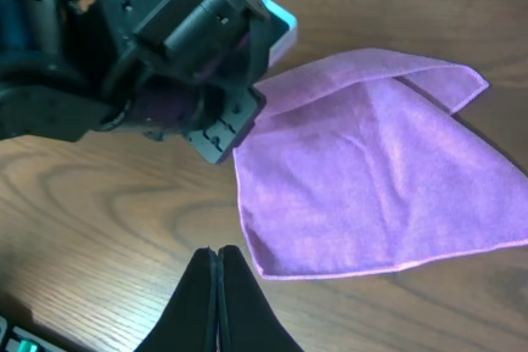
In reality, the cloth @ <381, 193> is 25.1 cm wide.
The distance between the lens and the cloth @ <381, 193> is 40.3 cm.
